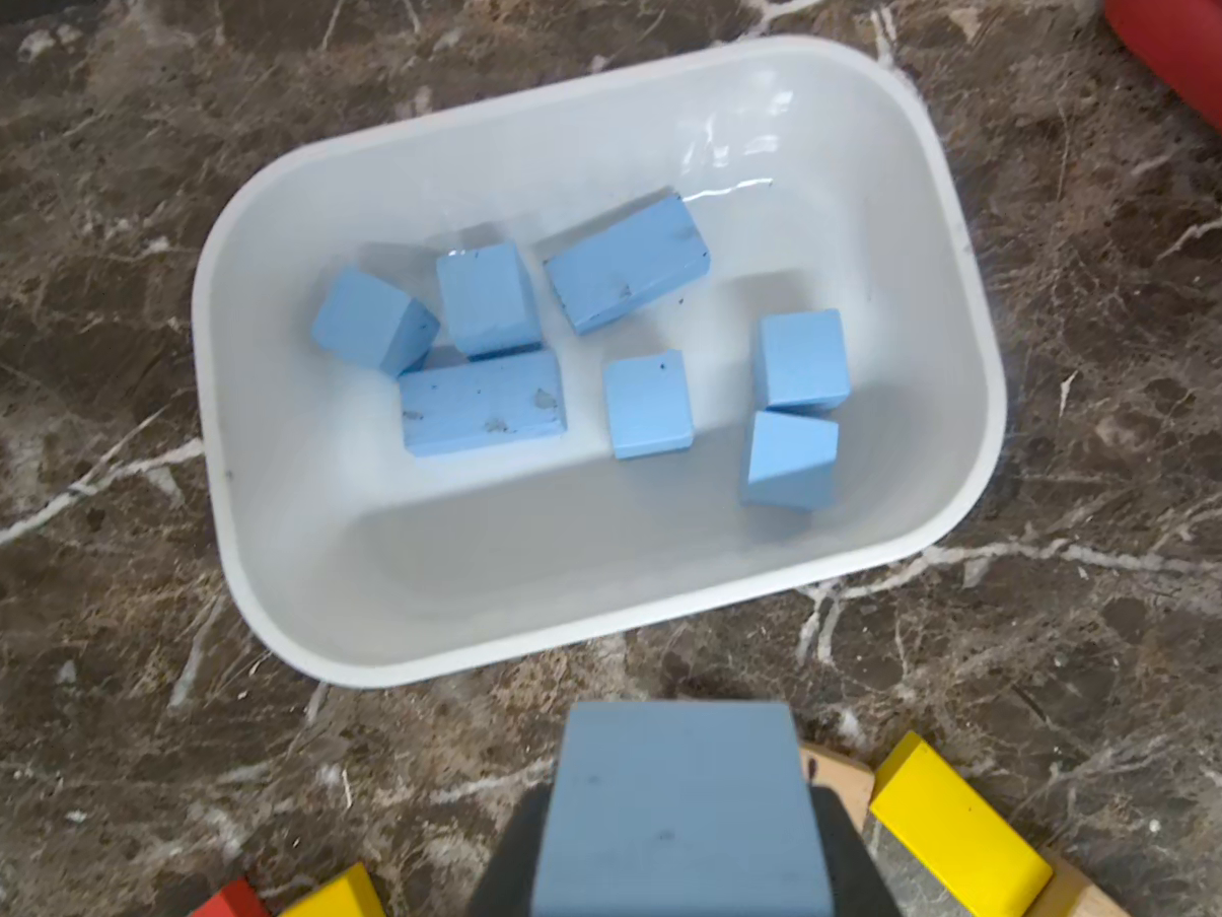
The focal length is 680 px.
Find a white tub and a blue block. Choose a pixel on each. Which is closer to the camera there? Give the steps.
White tub: at (300, 571), depth ≈ 22.1 cm
Blue block: at (675, 815), depth ≈ 7.6 cm
Comparison: 7.6 < 22.1
Closer to the camera: blue block
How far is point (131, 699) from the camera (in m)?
0.26
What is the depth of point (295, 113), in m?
0.29
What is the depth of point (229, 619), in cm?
26.7
